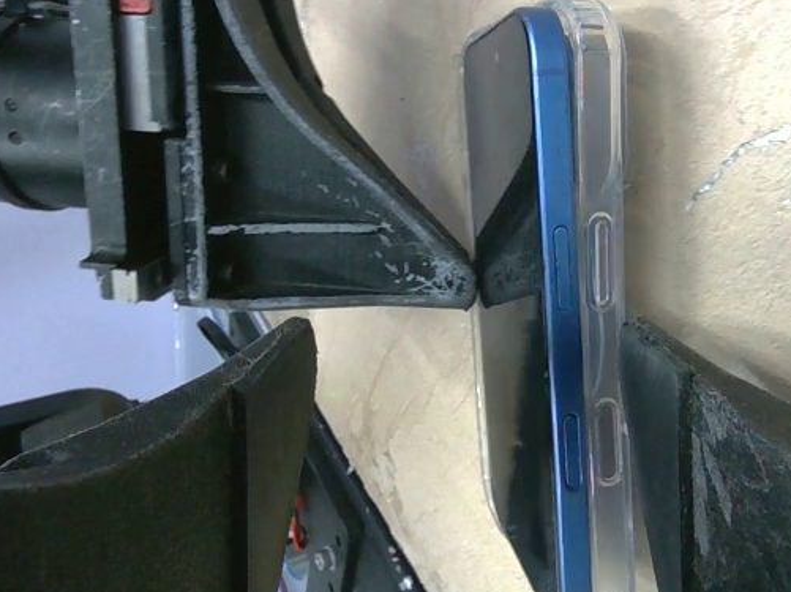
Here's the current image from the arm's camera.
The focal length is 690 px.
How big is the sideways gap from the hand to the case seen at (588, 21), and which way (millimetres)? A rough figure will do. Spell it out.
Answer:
right twenty-five millimetres
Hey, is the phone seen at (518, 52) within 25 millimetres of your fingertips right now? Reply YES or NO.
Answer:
NO
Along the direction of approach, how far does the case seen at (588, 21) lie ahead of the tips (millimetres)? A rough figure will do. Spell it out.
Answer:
forty-four millimetres
